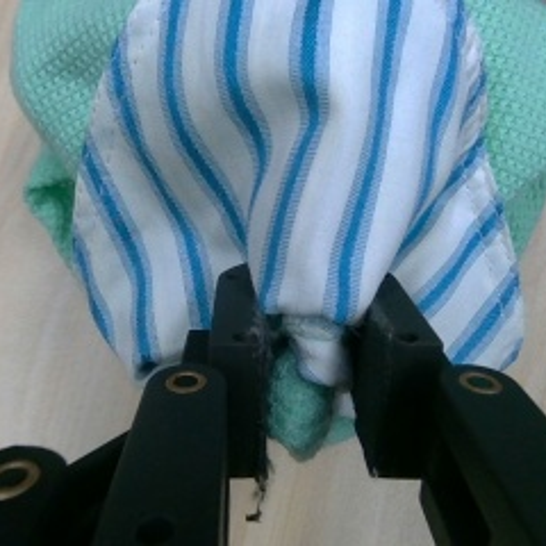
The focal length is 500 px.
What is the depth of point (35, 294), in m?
0.170
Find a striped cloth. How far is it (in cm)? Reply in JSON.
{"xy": [285, 155], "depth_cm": 8.3}
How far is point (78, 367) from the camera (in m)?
0.166
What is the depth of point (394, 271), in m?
0.098
